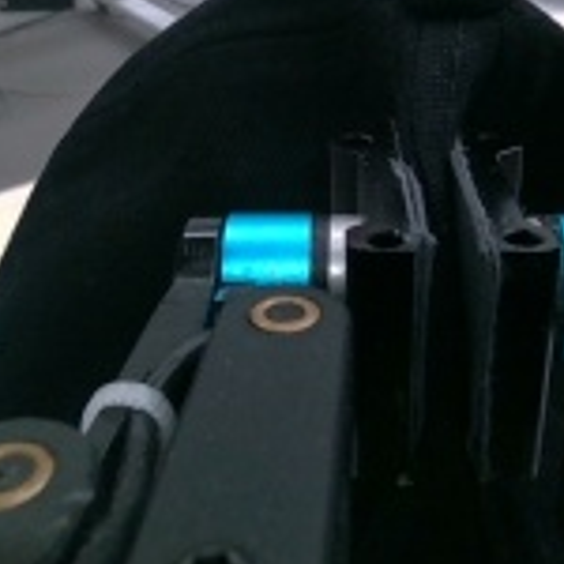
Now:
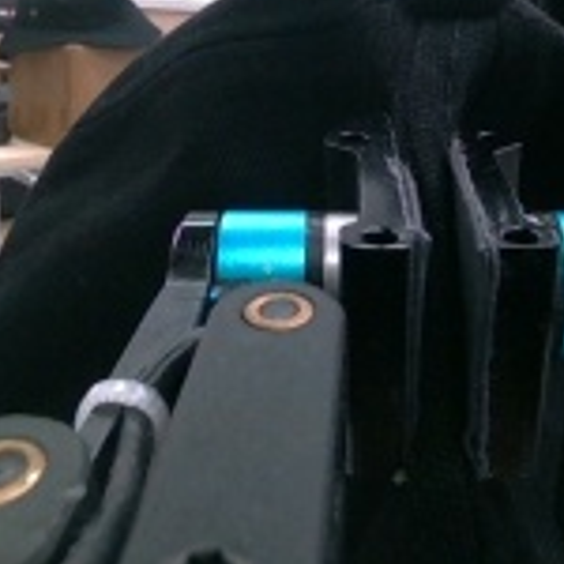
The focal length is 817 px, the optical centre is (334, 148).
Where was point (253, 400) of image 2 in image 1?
on the gripper
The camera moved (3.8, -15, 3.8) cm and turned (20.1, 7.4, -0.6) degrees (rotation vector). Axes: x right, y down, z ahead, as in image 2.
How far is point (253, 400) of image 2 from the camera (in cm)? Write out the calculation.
Match in image 1: it moves with the camera, so can't triangulate
Depth by eye ≈ 6.2 cm
